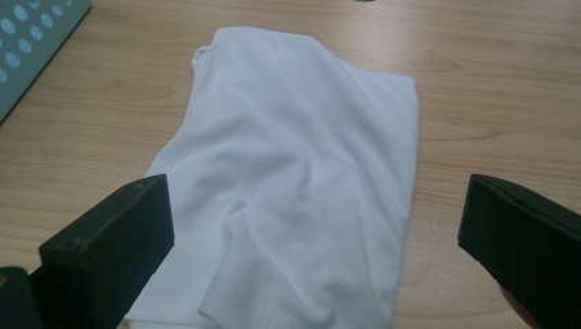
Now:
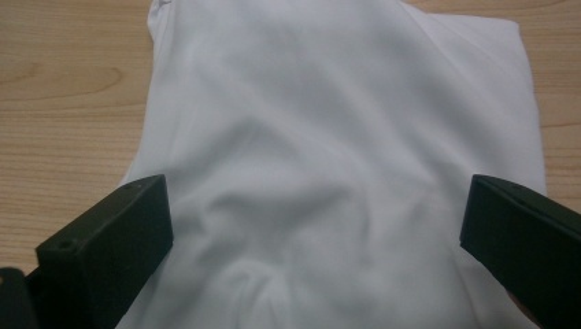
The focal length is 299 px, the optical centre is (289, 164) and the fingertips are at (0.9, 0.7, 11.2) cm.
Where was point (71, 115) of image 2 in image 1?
[138, 111]
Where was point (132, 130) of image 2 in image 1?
[175, 122]
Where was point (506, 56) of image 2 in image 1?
[403, 97]
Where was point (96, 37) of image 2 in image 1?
[159, 68]
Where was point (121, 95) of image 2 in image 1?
[170, 102]
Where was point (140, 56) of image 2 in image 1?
[185, 81]
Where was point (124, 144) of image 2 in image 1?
[169, 129]
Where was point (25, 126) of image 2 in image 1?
[109, 115]
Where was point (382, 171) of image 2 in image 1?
[319, 152]
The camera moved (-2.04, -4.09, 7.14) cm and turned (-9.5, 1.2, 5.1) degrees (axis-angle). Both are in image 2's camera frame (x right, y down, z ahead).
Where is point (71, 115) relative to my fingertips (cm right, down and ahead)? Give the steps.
In image 1: (138, 111)
Lens distortion: small
Corrected for the turn = (138, 111) rotated by (9.5, -1.2, -5.1) degrees = (117, 72)
Shift in x = 117 − 71 = 46 px
Pixels from centre = 117 − 289 = -172 px
Depth = (focal length × move right − pixels from centre × move ahead) ÷ shift = (299 × (-2.04) − (-172) × 7.14) ÷ 46 = (-609.96 − (-1228.08)) ÷ 46 = 618.12 ÷ 46 = 13.4 cm
Right of the camera ≈ -9.9 cm
Down from the camera ≈ -2.2 cm
From the fingertips = (right, down, depth) − fingertips = (-9.9, -2.2, 13.4) − (0.9, 0.7, 11.2) = (-10.8, -2.9, 2.2) cm
Between the fingers? no
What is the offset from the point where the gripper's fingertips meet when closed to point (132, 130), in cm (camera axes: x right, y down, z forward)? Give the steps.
In image 1: (175, 122)
Lens distortion: small
Corrected for the turn = (175, 122) rotated by (9.5, -1.2, -5.1) degrees = (158, 80)
Shift in y = 80 − 130 = -50 px
Pixels from centre = 80 − 164 = -84 px
Depth = (focal length × move down − pixels from centre × move ahead) ÷ shift = (299 × (-4.09) − (-84) × 7.14) ÷ (-50) = (-1222.91 − (-599.76)) ÷ (-50) = -623.15 ÷ (-50) = 12.5 cm
Right of the camera = (x − centre x) × depth ÷ focal length = (132 − 289) × 12.5 ÷ 299 = -6.6 cm
Down from the camera = (y − centre y) × depth ÷ focal length = (130 − 164) × 12.5 ÷ 299 = -1.4 cm
From the fingertips = (right, down, depth) − fingertips = (-6.6, -1.4, 12.5) − (0.9, 0.7, 11.2) = (-7.5, -2.1, 1.3) cm
Between the fingers? no
